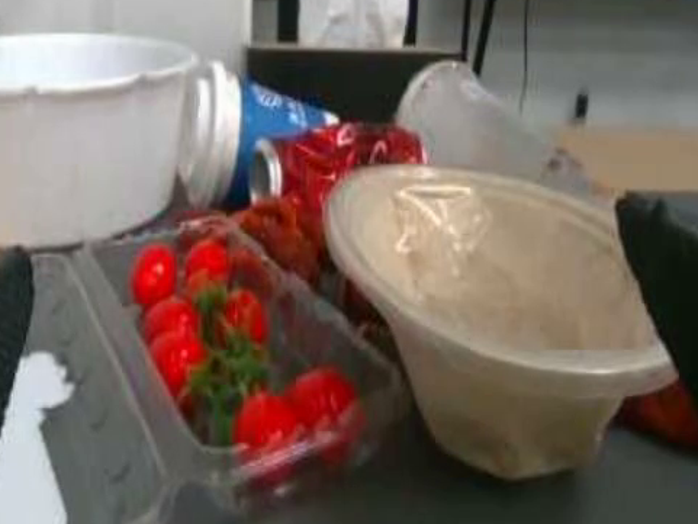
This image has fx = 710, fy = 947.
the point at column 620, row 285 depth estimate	31.8 centimetres.
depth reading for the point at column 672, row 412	32.9 centimetres.
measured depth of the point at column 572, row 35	301.1 centimetres.
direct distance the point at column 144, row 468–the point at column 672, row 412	22.7 centimetres.
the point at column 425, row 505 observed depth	28.3 centimetres.
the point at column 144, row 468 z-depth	25.0 centimetres.
